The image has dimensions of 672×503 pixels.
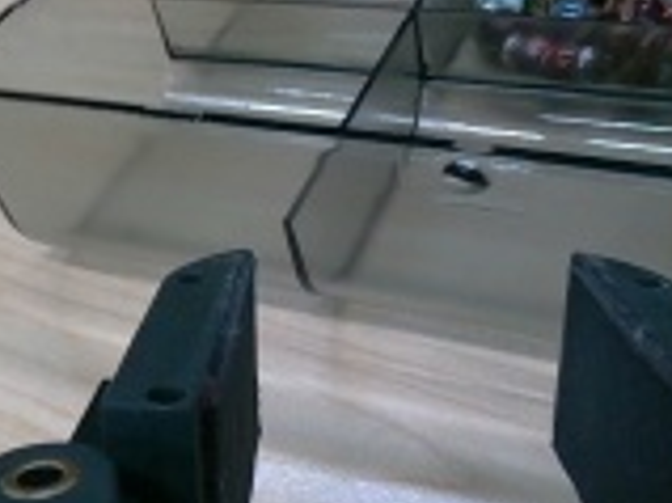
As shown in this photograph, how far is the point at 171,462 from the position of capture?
0.232 ft

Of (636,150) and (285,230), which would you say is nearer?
(285,230)

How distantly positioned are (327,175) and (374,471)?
4.5cm

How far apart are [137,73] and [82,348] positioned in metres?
0.067

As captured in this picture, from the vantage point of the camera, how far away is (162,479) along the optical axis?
7.1 centimetres

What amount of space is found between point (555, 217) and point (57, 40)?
0.104 m

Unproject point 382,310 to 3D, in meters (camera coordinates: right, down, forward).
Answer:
(0.008, 0.010, 0.158)

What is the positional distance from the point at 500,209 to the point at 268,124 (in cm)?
3.3

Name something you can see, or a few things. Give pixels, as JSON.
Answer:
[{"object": "clear compartment box", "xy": [623, 107]}]

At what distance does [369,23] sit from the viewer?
219mm

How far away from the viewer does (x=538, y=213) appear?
4.67 inches

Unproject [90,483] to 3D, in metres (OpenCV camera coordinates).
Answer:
(-0.018, 0.017, 0.067)

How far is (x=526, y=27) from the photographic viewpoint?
7.59 inches

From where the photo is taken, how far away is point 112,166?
146 mm

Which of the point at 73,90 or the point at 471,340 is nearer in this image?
the point at 471,340

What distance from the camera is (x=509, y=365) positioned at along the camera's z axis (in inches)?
5.72

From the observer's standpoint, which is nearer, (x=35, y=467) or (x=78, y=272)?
(x=35, y=467)

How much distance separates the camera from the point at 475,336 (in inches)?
5.94
